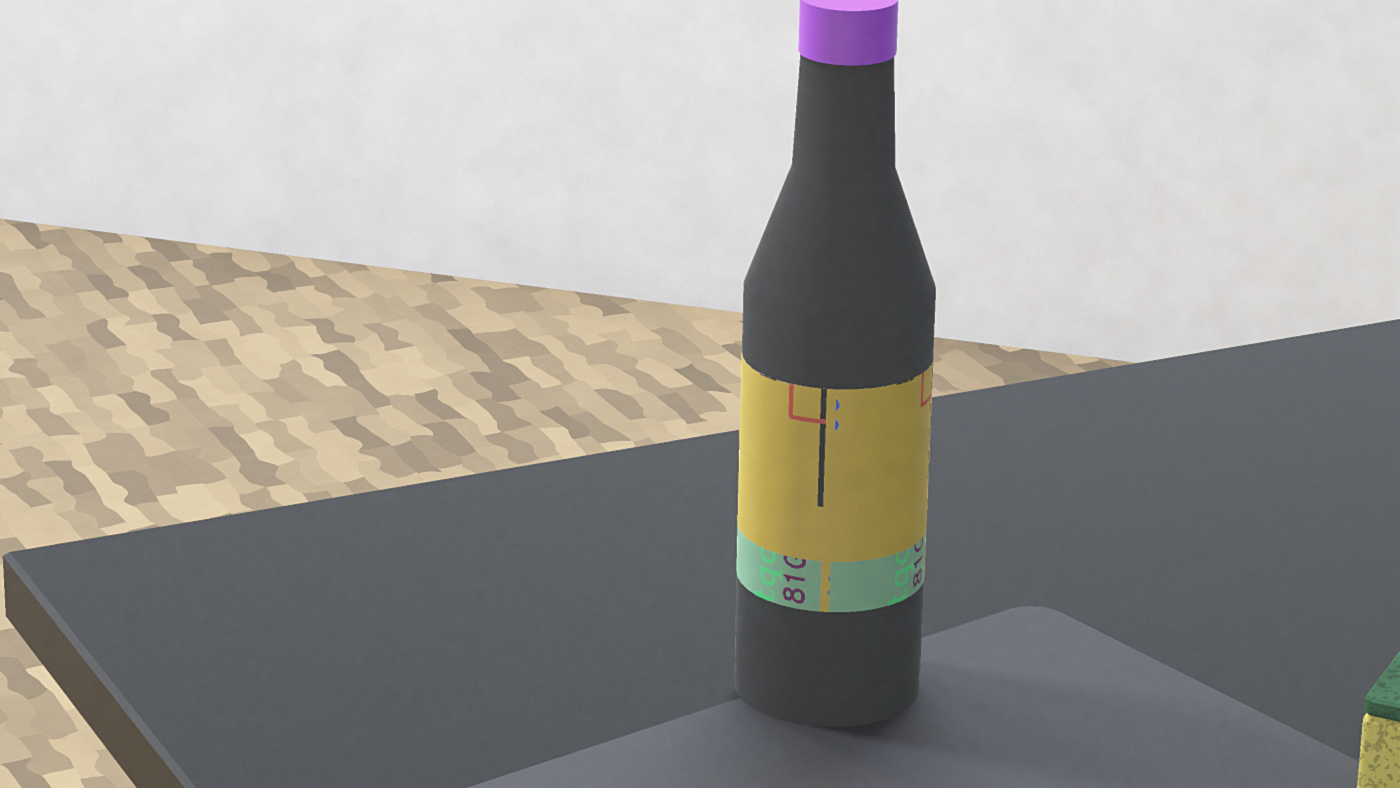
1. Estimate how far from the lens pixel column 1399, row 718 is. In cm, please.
121
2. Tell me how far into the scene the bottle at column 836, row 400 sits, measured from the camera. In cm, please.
124
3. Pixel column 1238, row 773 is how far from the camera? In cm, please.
126
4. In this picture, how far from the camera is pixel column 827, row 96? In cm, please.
122
